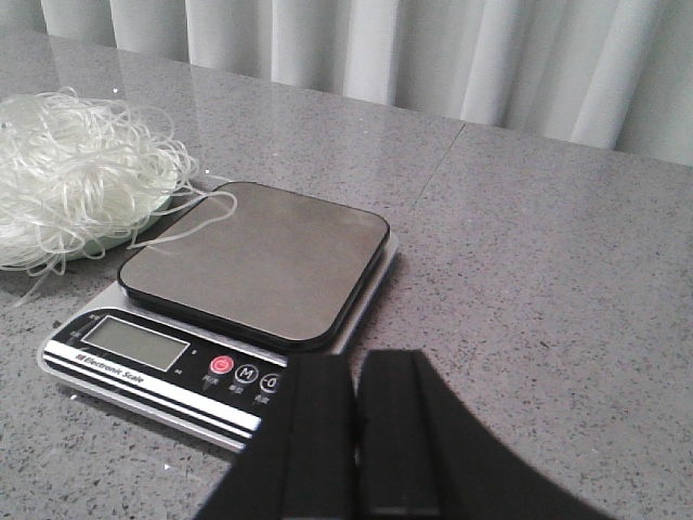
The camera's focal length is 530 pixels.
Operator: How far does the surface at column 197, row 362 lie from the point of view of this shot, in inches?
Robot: It's about 11.1 in away.
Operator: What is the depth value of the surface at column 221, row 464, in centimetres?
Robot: The camera is 25.9 cm from the surface at column 221, row 464.
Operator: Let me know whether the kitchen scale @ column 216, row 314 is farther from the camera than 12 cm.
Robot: yep
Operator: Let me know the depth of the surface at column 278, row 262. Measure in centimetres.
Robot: Around 33.4 cm.
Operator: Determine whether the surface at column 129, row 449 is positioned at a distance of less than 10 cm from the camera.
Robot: nope
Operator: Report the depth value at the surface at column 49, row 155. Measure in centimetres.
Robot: Maybe 38.5 cm.
